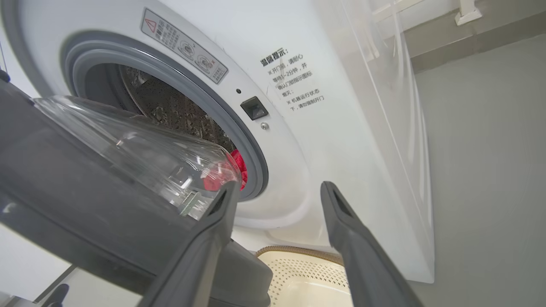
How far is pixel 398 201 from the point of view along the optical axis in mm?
224

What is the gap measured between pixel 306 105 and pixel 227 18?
83 mm

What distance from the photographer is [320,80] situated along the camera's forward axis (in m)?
0.148

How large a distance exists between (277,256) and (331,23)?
519 mm

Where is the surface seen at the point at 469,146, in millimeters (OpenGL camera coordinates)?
(487, 17, -497)

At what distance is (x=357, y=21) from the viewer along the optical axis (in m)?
0.172

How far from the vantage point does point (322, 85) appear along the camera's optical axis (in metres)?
0.150

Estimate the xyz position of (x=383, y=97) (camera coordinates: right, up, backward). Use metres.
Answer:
(0.112, 0.057, -0.209)

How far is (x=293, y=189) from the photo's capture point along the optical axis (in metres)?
0.320

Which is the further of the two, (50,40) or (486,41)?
(486,41)

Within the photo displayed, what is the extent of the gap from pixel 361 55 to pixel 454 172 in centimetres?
49.1

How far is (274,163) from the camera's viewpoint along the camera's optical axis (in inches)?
11.30

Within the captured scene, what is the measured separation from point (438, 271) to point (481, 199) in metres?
0.178

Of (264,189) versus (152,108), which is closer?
(264,189)

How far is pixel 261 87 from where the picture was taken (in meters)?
0.169

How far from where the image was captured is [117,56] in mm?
217

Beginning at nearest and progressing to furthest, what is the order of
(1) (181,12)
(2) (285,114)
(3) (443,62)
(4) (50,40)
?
(1) (181,12) → (2) (285,114) → (4) (50,40) → (3) (443,62)
